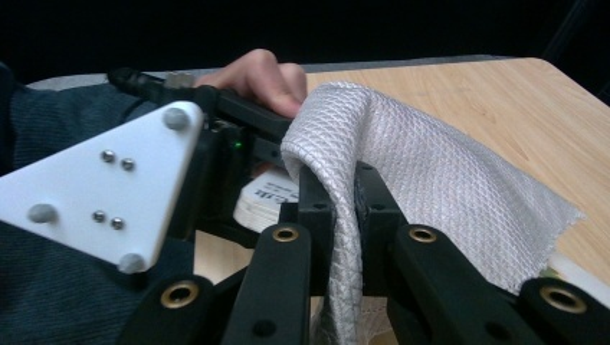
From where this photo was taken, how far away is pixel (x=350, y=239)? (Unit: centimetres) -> 8.0 cm
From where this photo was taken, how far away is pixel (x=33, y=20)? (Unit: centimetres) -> 79.4 cm
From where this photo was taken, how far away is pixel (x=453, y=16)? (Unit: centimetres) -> 105.8 cm
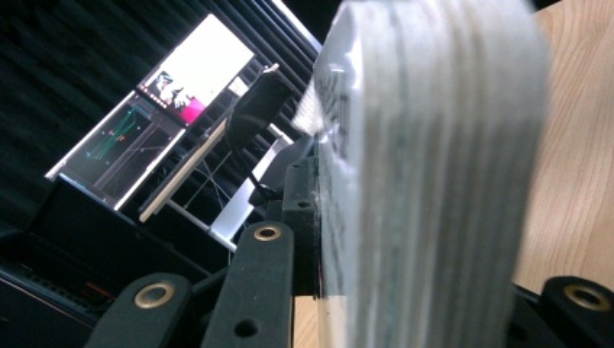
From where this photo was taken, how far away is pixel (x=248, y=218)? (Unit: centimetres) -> 207.1 cm
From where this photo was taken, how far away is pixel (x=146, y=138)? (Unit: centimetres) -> 175.1 cm
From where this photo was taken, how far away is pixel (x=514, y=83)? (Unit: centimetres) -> 4.3 cm
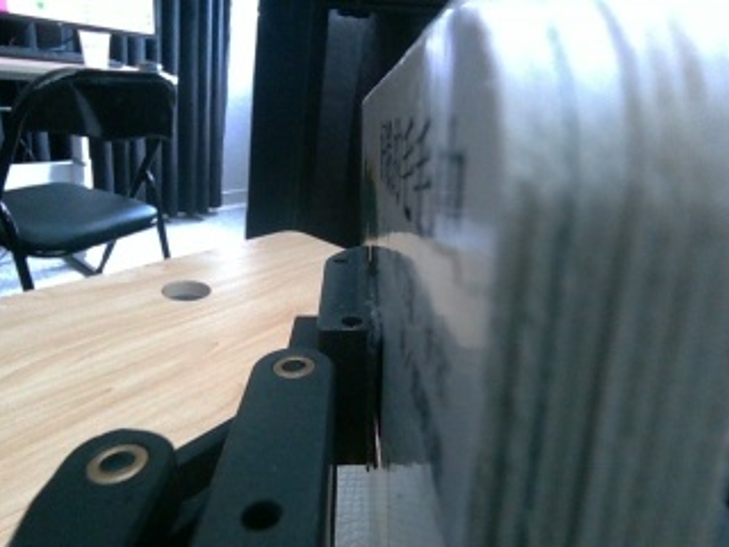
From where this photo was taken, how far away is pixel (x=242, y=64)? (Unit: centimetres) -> 252.2 cm
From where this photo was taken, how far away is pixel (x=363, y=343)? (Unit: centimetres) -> 9.3 cm
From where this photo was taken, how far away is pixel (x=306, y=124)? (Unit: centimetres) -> 146.8 cm
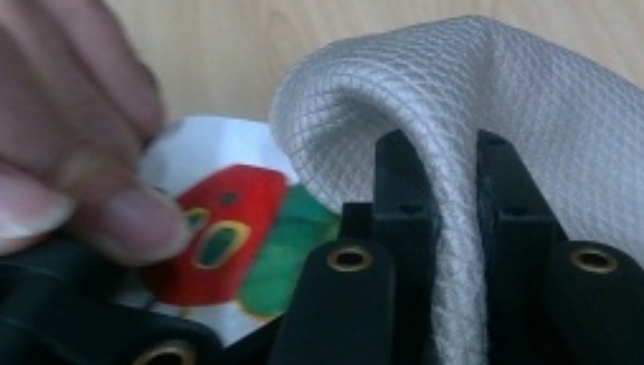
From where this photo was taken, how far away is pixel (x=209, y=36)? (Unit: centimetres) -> 32.1 cm
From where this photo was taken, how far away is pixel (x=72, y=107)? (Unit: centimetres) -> 12.6 cm
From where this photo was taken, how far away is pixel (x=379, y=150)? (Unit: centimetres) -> 9.6 cm
